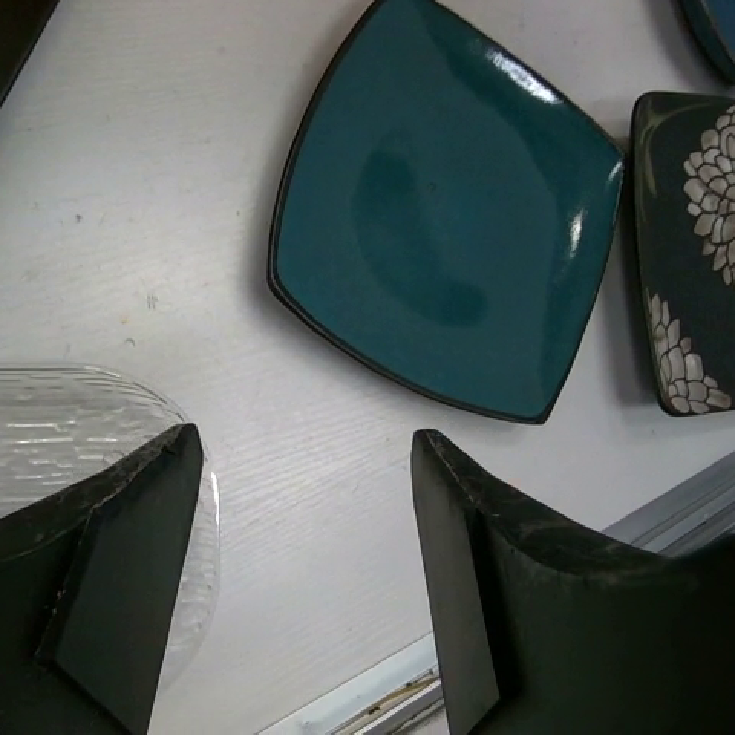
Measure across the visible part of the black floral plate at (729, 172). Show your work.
Real size ≈ 19.3 cm
Edges: (729, 100), (729, 409)
Apparent size = 409 − 100 = 309 px
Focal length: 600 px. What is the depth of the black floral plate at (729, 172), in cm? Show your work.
Distance = focal length × real size ÷ apparent size = 600 × 19.3 ÷ 309 = 37.5 cm
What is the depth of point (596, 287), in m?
0.330
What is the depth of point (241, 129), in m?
0.277
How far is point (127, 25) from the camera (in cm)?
25.8
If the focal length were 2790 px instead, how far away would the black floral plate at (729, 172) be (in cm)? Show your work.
Distance = focal length × real size ÷ apparent size = 2790 × 19.3 ÷ 309 = 174.3 cm
